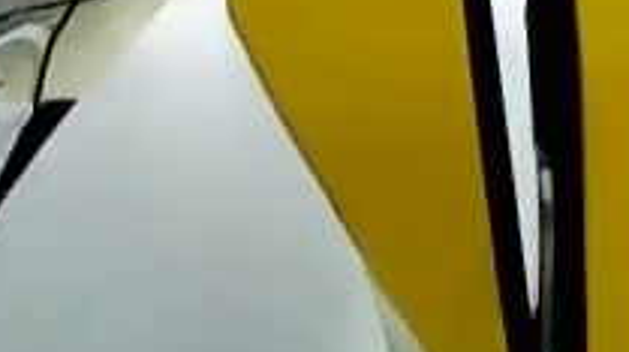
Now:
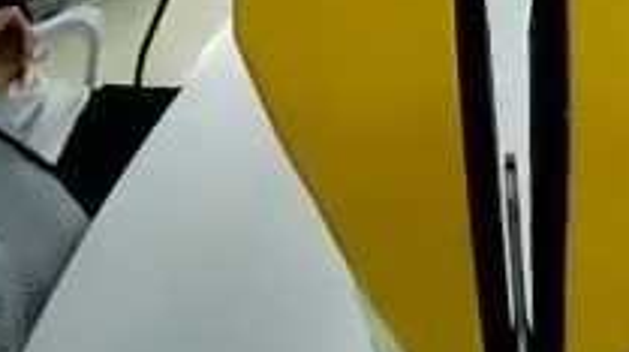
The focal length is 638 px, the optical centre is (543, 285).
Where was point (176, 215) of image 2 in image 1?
[68, 203]
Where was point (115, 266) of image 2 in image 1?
[13, 252]
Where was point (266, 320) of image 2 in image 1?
[129, 291]
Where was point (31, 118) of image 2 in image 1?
out of view
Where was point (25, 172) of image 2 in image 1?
out of view
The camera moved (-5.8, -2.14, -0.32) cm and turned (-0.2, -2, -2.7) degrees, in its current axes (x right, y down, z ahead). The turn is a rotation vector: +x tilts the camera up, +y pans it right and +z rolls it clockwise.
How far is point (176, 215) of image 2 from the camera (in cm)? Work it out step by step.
Same point in image 1: (68, 203)
Lens distortion: too large to triangulate
Depth by eye ≈ 28.3 cm
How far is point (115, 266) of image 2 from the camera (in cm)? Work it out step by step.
Same point in image 1: (13, 252)
Lens distortion: too large to triangulate
Depth by eye ≈ 25.5 cm
